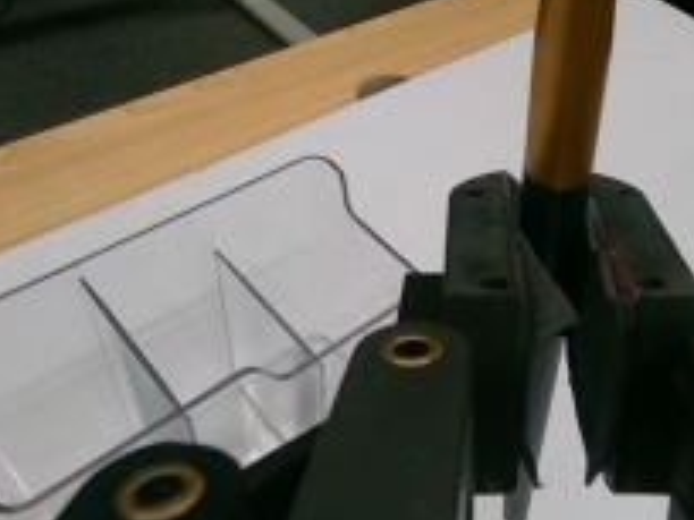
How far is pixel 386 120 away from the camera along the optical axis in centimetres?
43.1

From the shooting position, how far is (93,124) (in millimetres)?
455

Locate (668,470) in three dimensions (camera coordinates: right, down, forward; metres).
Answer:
(0.035, 0.023, 0.079)

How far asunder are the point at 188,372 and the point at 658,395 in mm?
224

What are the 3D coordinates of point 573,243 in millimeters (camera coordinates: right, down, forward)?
(29, -2, 91)

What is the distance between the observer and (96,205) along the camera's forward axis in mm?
410

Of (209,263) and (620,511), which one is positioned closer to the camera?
(209,263)

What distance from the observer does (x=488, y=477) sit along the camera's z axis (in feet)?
0.261

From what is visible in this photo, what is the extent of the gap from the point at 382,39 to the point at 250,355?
325 millimetres

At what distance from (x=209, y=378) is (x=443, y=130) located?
8.31 inches

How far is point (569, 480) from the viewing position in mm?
285

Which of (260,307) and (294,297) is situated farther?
(294,297)

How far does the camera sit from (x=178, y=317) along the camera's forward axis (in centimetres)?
26.1

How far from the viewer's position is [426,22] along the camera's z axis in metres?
0.548

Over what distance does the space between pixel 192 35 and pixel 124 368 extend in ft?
5.191

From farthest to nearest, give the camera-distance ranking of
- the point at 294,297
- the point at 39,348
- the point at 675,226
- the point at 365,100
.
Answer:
the point at 365,100 → the point at 675,226 → the point at 294,297 → the point at 39,348

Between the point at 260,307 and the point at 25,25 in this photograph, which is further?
the point at 25,25

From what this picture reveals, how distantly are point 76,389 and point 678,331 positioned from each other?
0.661 ft

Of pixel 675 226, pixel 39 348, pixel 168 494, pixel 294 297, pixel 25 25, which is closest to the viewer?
pixel 168 494

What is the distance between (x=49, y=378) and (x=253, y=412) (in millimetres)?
62

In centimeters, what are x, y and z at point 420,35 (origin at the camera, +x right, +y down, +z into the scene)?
(5.4, -16.6, 53.5)

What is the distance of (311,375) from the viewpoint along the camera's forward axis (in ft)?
0.724

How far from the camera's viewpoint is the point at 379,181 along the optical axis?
396mm
